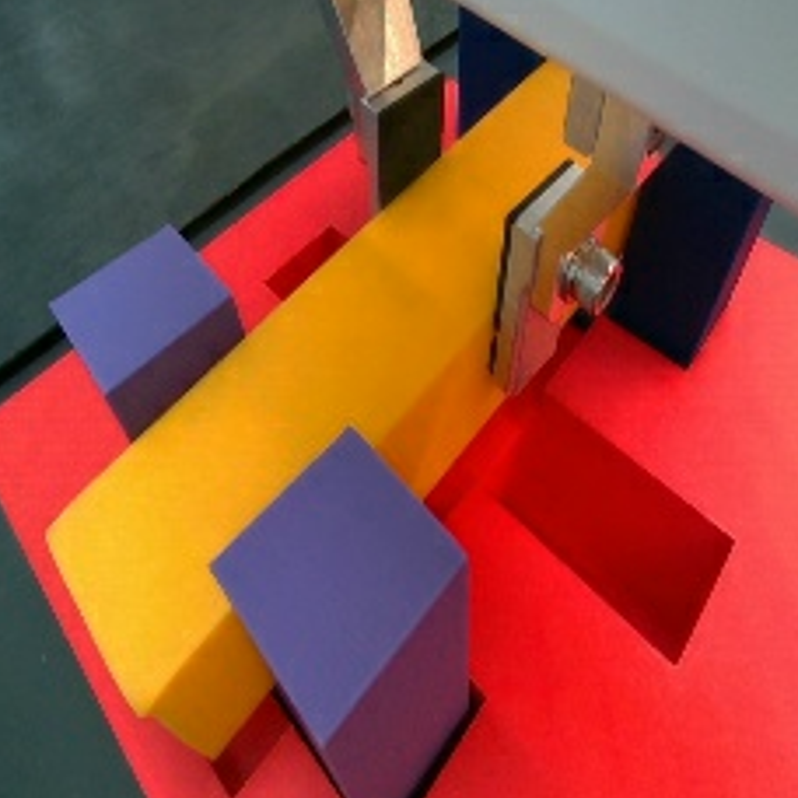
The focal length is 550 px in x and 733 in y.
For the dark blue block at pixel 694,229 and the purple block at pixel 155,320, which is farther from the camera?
the dark blue block
